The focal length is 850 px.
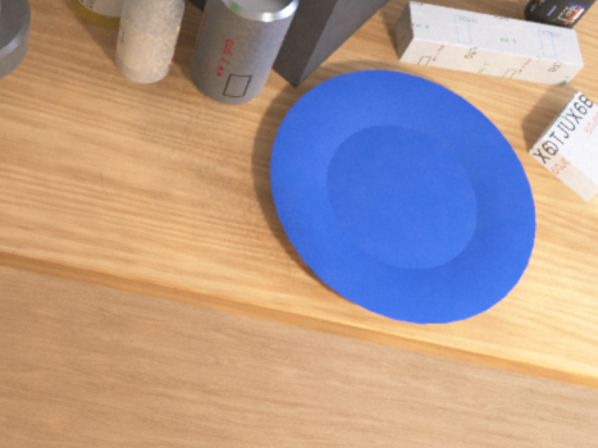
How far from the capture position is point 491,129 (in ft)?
2.532

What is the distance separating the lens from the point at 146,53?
0.672 metres

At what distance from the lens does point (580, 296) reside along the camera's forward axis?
737 mm

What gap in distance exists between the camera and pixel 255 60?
0.666 metres

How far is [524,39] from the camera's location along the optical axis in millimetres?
804

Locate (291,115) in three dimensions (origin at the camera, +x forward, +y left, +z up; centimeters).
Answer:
(71.7, 0.6, 9.2)

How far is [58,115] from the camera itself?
2.217 feet

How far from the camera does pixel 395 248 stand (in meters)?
0.702

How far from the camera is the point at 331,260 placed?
26.44 inches

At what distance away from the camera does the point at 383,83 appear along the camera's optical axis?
76.2cm
